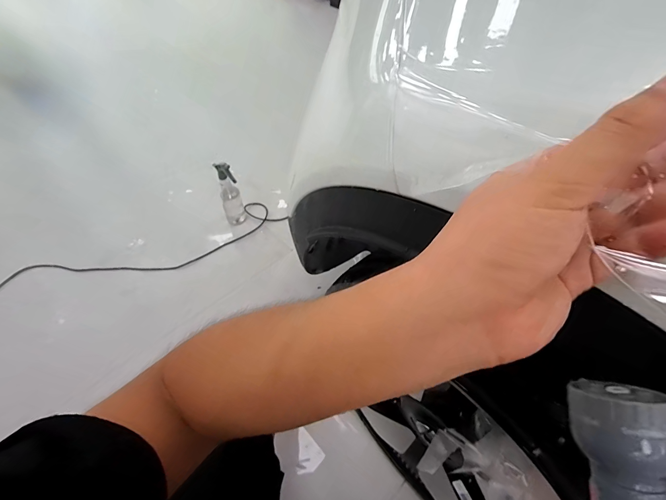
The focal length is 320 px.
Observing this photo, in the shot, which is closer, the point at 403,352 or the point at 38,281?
the point at 403,352

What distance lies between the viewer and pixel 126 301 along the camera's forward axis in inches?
46.96

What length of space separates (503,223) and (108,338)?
57.06 inches

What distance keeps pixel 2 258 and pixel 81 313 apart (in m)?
0.28

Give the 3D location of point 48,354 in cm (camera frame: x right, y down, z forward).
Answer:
(-100.0, 36.8, 111.2)

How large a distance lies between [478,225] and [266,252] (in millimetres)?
1289

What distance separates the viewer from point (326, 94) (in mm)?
511

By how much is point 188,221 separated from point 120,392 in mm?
1424

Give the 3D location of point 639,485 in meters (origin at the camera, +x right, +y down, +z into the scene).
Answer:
(0.167, 0.128, 0.173)

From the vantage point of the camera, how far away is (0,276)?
3.346 feet

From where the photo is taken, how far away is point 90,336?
1.16m

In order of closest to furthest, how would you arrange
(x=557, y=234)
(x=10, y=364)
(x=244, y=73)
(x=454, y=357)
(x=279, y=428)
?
1. (x=557, y=234)
2. (x=454, y=357)
3. (x=279, y=428)
4. (x=10, y=364)
5. (x=244, y=73)

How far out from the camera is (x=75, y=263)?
120.1 centimetres

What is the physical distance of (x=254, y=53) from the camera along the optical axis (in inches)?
57.48

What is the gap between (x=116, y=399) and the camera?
0.24 metres

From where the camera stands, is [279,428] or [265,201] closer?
[279,428]

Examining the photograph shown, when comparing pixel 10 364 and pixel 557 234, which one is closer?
pixel 557 234

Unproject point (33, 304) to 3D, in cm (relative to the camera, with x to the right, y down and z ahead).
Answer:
(-101.7, 18.4, 107.4)

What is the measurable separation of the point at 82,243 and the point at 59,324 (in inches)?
11.28

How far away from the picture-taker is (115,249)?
1264mm

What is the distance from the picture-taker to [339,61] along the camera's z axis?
49.3cm

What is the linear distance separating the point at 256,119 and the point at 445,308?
1.68 meters

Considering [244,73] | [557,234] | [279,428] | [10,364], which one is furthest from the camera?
[244,73]
